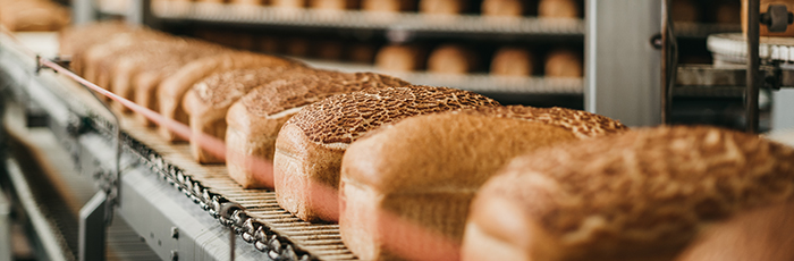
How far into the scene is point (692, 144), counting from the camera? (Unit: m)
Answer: The range from the camera to point (692, 144) is 0.960m.
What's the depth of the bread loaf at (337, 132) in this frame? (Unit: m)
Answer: Relative to the camera, the bread loaf at (337, 132) sits at a depth of 1.091m.
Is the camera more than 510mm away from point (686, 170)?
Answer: yep
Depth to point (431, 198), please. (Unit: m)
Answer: In this image, the depth of point (431, 198) is roughly 1.022m.
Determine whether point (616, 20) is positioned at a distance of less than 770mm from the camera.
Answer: nope
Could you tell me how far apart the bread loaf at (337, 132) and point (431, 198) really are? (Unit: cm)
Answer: The bread loaf at (337, 132) and point (431, 198) sit about 13.1cm from each other.
